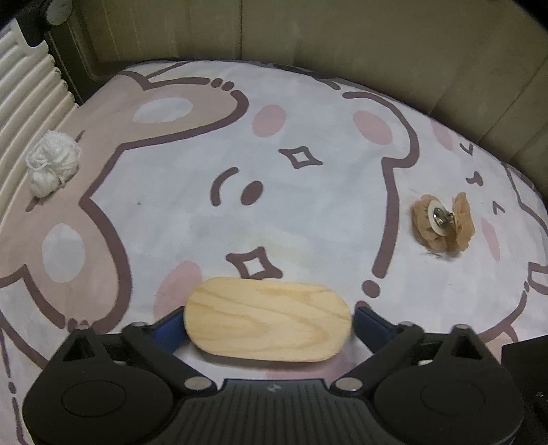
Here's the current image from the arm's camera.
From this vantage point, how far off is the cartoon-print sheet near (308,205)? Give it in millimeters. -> 184
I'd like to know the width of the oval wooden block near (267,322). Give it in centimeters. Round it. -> 4
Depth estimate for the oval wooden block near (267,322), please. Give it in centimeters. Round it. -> 13
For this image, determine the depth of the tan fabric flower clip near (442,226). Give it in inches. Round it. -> 7
